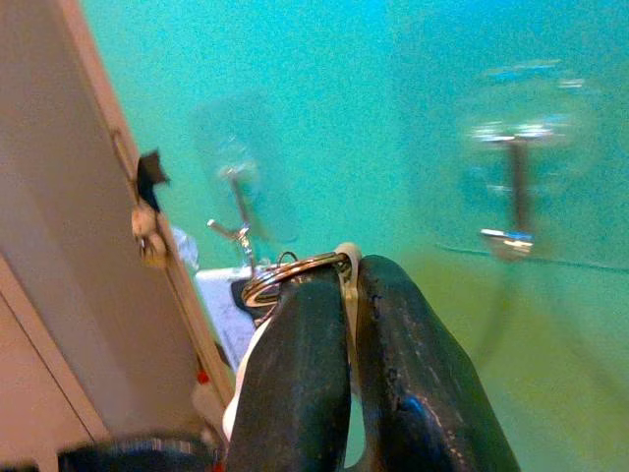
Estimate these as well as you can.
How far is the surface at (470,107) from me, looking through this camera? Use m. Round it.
0.11

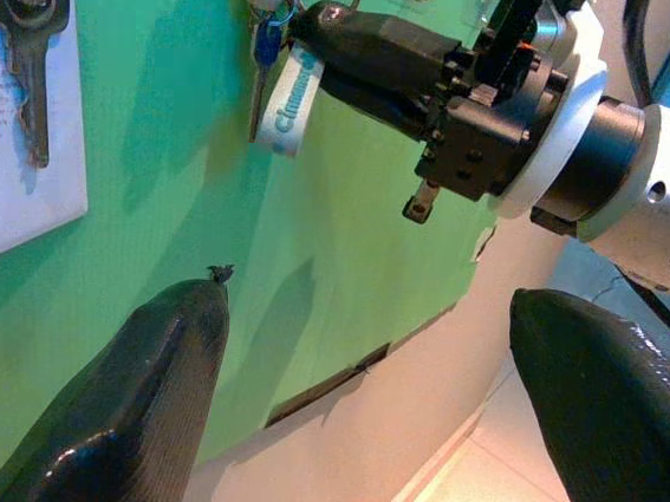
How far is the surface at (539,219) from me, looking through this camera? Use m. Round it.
0.19

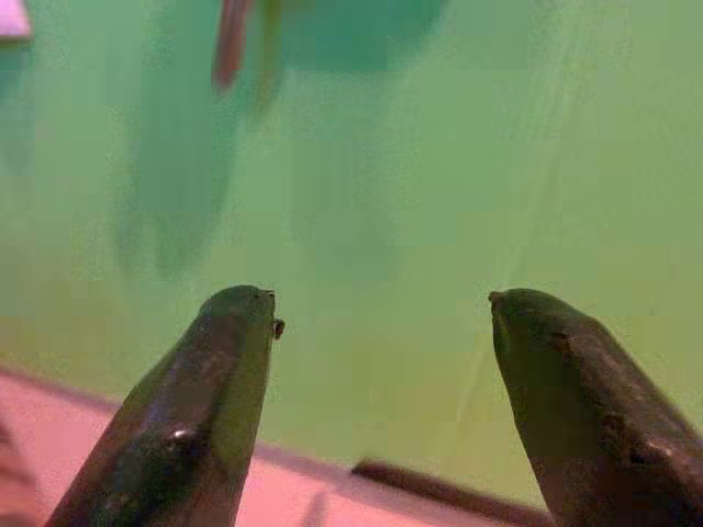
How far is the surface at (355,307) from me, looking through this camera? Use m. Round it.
0.17

